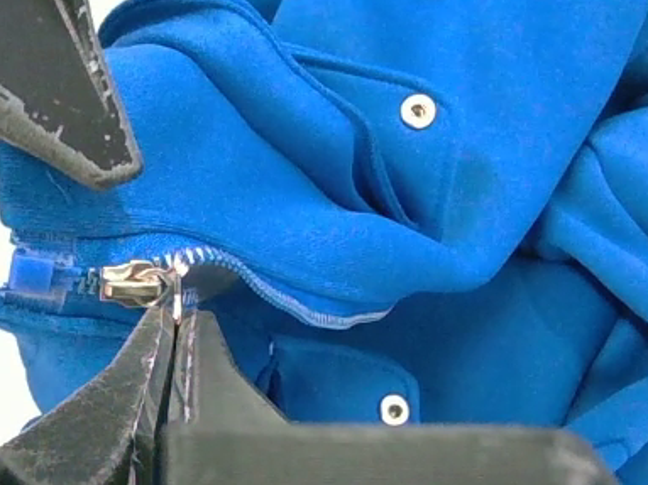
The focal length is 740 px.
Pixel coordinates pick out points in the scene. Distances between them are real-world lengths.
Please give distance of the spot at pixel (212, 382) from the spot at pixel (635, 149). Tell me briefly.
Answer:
Just about 329 mm.
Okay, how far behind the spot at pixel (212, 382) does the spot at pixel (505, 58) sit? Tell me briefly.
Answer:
286 mm more distance.
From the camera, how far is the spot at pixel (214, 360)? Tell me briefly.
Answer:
Looks like 108 mm.
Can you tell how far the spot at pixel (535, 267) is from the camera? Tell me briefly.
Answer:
382 mm.
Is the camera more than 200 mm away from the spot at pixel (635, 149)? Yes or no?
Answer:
yes
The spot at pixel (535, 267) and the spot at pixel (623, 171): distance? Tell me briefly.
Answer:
About 60 mm, straight-line.
